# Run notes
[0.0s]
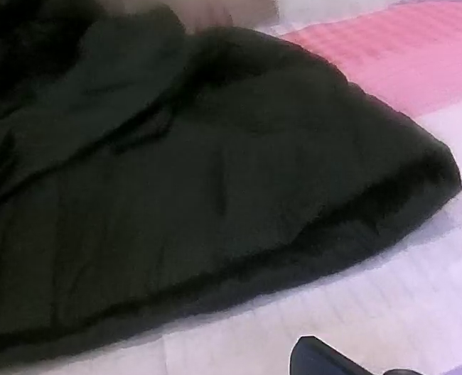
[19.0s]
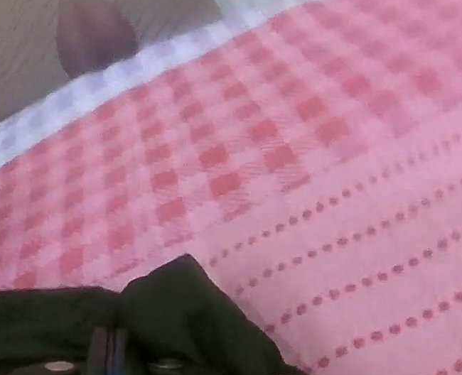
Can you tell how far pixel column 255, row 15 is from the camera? 0.357 meters
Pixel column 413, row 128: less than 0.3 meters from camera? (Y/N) Y
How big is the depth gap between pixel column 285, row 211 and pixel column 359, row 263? 0.030 meters
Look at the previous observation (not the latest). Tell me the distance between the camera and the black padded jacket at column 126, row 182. 0.387 meters
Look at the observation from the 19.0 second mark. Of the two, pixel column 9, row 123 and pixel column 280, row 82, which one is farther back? pixel column 9, row 123
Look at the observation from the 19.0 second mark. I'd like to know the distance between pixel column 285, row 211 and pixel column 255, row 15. 0.211 meters
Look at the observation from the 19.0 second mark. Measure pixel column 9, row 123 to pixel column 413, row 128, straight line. 0.306 meters
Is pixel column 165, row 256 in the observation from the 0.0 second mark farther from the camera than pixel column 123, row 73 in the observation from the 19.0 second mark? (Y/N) N
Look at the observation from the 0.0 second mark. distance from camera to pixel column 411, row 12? 0.681 meters
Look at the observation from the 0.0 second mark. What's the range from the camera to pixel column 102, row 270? 0.302 meters
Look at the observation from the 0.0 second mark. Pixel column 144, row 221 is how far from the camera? 0.335 meters
